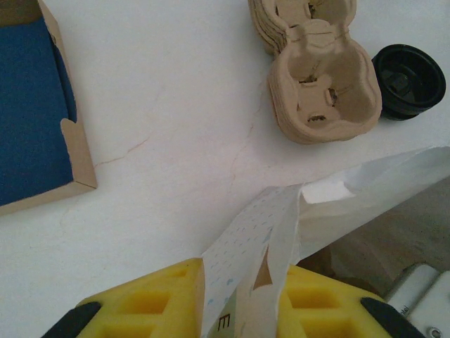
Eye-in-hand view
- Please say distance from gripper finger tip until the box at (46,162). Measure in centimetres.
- 28 cm.
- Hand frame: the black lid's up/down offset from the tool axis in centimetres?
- Up: 2 cm.
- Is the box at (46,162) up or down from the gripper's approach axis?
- Down.
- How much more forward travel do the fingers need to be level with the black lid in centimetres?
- 29 cm.
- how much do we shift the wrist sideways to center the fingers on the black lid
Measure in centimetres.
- Right: 23 cm.
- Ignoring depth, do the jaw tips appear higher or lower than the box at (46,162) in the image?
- Lower.
